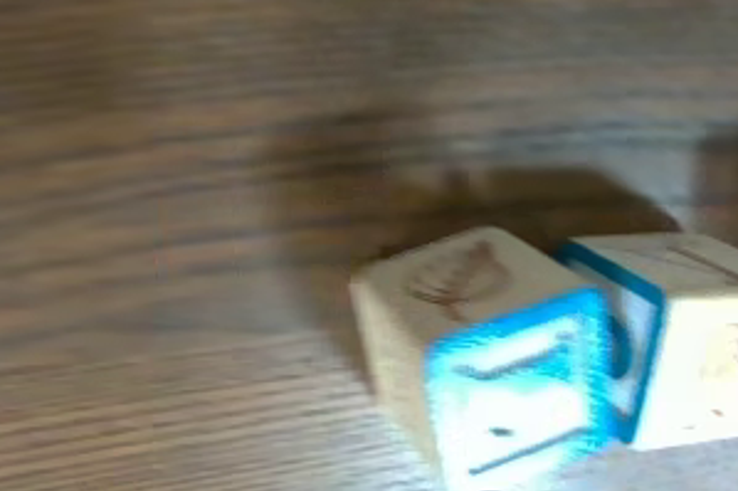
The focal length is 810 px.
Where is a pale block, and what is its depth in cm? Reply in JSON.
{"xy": [709, 304], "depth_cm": 12.8}
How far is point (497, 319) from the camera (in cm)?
11.9
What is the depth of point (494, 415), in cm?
12.4
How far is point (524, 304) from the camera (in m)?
0.121
